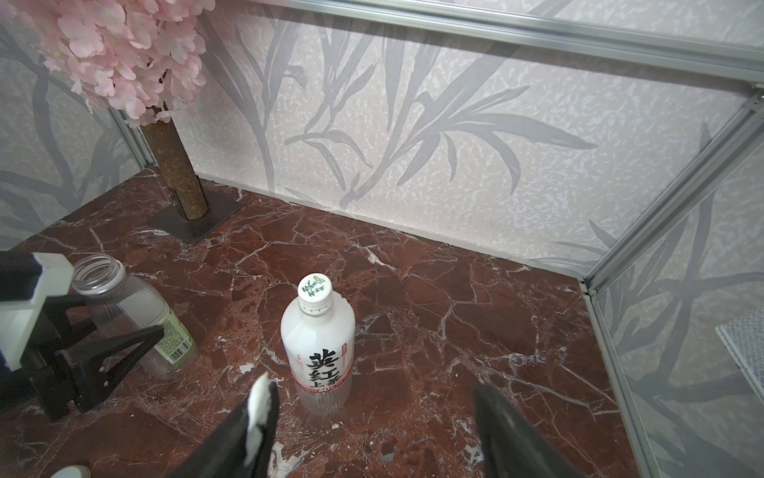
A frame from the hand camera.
Prompt: Does the marble at pixel x=462, y=317 sit sideways between the plain white bottle cap at pixel x=314, y=289 and the image's left edge? Return JSON.
Response: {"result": "no"}

Prompt: Advising a photographer using on-camera flash on two matching objects: which risks being underexposed, the marble at pixel x=462, y=317 or the plain white bottle cap at pixel x=314, y=289? Return JSON.
Response: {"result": "the marble"}

Prompt: To stack the plain white bottle cap at pixel x=314, y=289 on top of the marble at pixel x=462, y=317, which way across the picture must the plain white bottle cap at pixel x=314, y=289 be moved, right or left? Return JSON.
Response: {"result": "right"}

